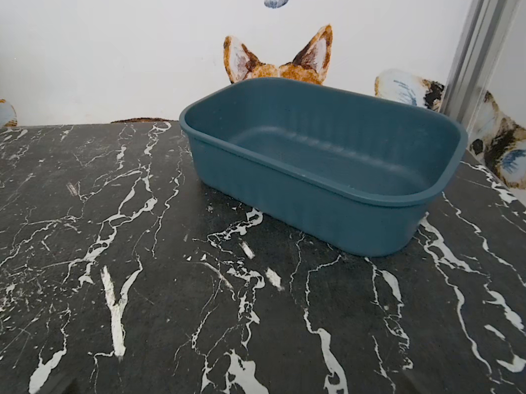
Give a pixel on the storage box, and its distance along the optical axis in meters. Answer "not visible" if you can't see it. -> (322, 160), 0.382 m
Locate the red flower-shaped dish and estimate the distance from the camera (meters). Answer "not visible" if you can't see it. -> not visible
